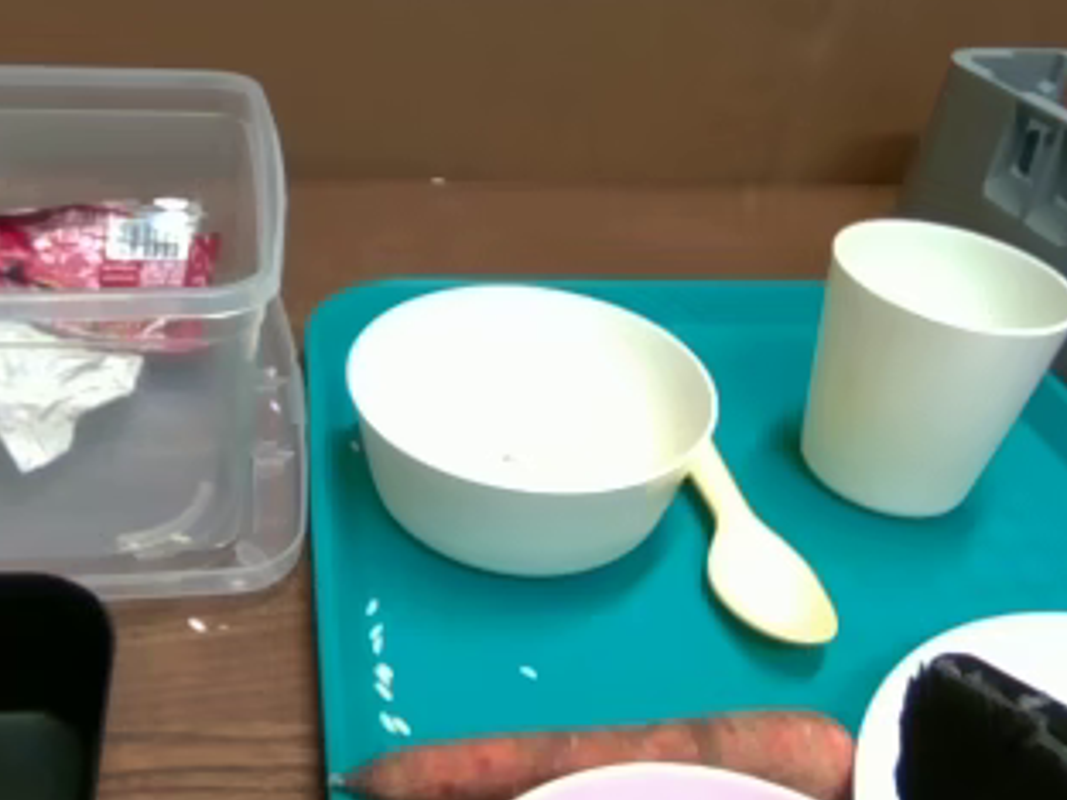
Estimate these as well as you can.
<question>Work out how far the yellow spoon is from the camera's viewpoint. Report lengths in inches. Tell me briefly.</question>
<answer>About 13.3 inches.</answer>
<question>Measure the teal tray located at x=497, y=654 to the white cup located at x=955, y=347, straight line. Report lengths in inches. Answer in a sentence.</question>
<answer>The distance is about 6.6 inches.</answer>
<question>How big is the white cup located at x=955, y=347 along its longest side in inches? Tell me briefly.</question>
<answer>Best guess, 3.9 inches.</answer>
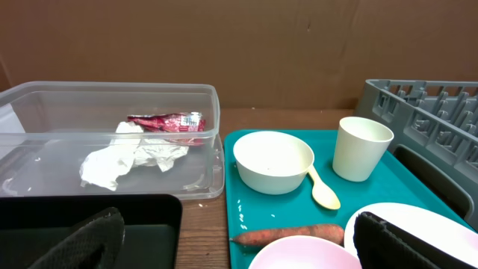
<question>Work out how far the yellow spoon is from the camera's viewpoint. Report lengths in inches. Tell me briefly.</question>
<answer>About 13.3 inches.</answer>
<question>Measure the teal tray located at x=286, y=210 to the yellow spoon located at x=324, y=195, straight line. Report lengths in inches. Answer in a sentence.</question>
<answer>The distance is about 2.3 inches.</answer>
